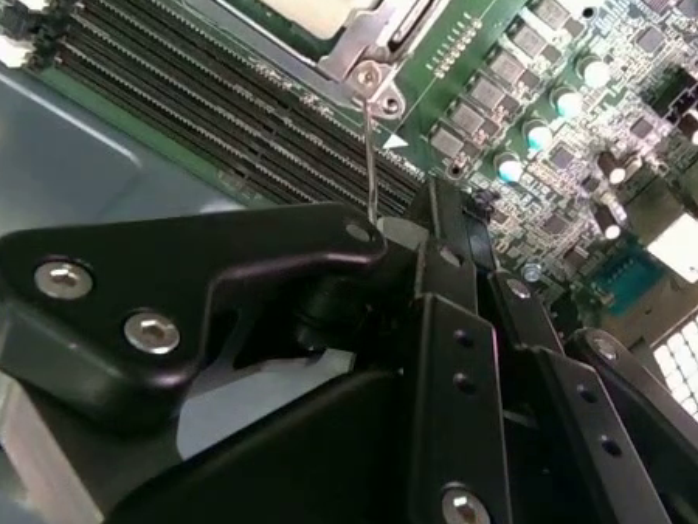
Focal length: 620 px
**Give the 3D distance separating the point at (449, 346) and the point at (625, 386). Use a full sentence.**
The point at (449, 346) and the point at (625, 386) sit about 39 millimetres from each other.

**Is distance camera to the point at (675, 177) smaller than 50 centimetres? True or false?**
True

